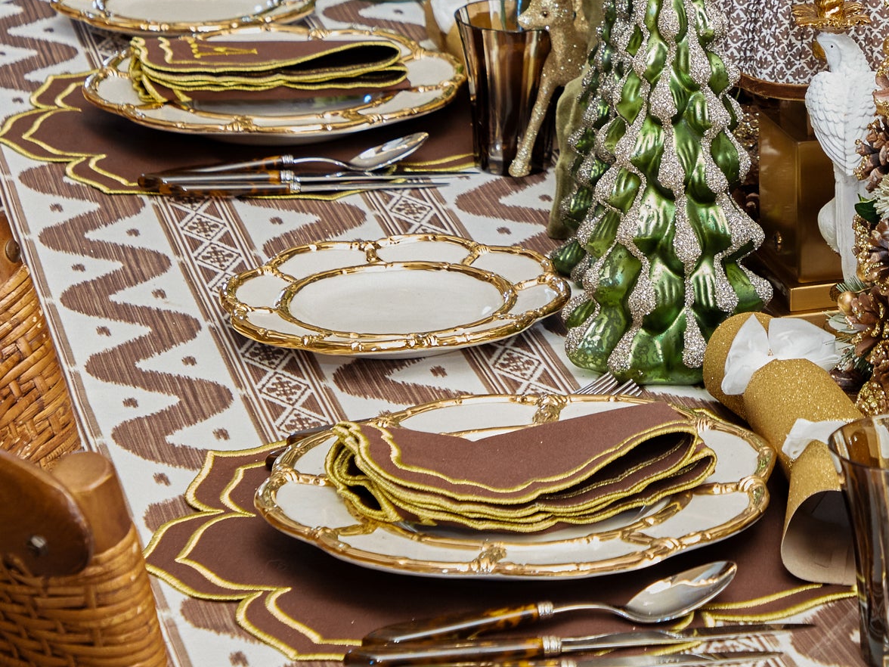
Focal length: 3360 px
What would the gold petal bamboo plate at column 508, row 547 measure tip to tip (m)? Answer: Approximately 0.27 m.
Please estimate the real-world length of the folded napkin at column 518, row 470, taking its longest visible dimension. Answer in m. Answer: It's 0.21 m long.
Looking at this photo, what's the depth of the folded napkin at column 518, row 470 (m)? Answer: Around 1.83 m.
